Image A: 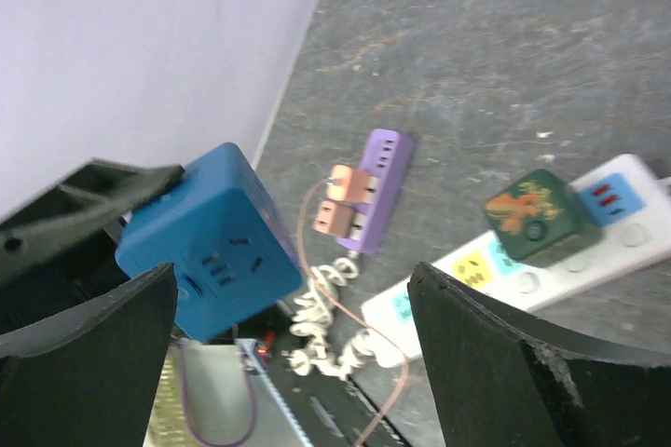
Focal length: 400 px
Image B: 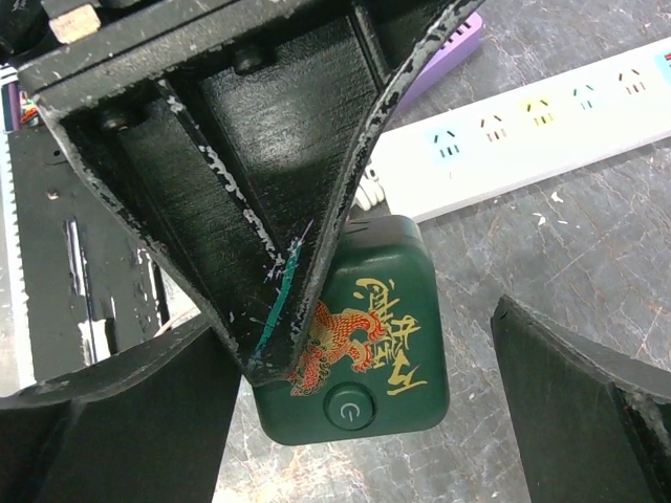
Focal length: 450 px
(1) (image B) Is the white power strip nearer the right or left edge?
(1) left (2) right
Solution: 2
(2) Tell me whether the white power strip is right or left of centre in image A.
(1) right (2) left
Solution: 1
